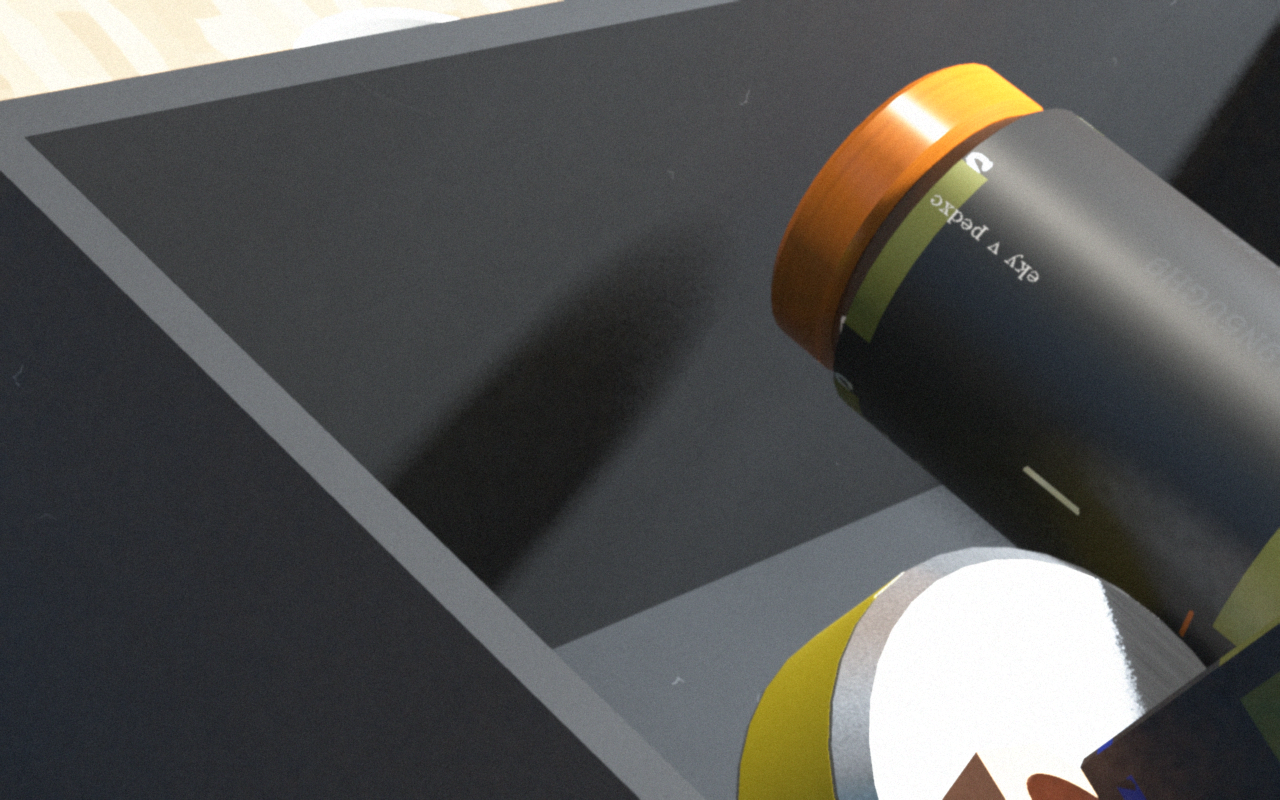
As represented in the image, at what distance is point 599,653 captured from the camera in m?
0.624

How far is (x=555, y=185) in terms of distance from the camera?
1.618ft

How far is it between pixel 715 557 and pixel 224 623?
0.290 m

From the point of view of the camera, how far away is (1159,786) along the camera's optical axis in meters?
0.405

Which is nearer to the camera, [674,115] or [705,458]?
[674,115]

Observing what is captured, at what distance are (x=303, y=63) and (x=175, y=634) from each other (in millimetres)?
93

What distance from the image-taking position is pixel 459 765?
0.347 metres

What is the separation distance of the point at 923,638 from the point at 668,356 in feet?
0.424

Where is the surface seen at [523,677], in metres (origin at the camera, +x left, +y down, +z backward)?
(0.013, 0.031, -0.339)

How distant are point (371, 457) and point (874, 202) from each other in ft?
0.313

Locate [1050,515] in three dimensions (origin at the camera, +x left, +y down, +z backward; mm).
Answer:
(-68, 19, -495)

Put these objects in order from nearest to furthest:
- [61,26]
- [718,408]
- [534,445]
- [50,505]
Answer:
[50,505]
[534,445]
[718,408]
[61,26]

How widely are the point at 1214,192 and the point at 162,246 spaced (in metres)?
0.356

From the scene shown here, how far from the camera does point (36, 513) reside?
38.8 centimetres

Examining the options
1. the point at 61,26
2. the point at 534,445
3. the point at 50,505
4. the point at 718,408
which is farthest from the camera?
the point at 61,26

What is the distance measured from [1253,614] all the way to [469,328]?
137 mm

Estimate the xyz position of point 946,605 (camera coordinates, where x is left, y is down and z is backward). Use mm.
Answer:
(-47, 31, -457)

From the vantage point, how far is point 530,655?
342 millimetres

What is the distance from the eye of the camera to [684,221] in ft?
1.757

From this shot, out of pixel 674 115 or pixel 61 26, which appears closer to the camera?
pixel 674 115

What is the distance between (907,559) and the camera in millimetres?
695

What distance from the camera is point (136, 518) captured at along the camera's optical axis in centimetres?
37.5
